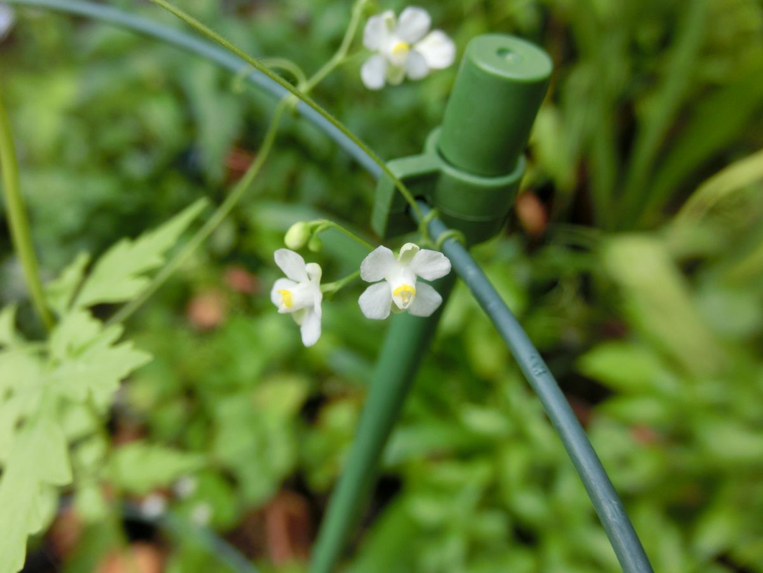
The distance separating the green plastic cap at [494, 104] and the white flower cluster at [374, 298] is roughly 2.6 centimetres.
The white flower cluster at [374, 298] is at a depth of 8.5 centimetres.
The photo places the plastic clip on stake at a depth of 9.0 centimetres.
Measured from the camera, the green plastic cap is 8.7 centimetres away.
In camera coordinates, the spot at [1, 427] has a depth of 10.1 centimetres.
